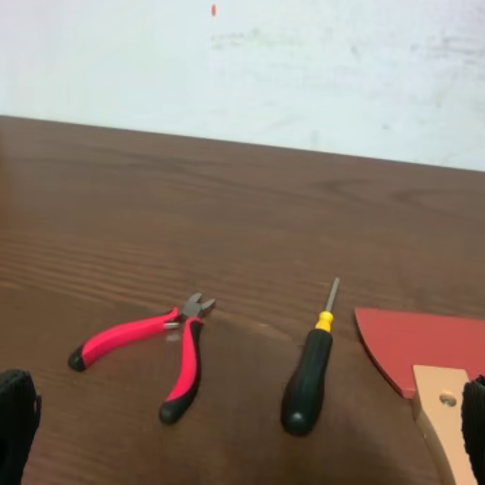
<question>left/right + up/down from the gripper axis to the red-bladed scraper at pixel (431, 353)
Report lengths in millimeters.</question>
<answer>right: 121 millimeters and down: 124 millimeters</answer>
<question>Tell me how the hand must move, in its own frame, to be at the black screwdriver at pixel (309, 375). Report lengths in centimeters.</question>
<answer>right: 3.6 centimeters, down: 12.4 centimeters and forward: 14.0 centimeters</answer>
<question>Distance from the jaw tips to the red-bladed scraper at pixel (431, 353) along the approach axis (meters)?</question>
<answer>0.161 meters</answer>
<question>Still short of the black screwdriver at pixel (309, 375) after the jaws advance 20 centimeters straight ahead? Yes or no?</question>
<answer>no</answer>
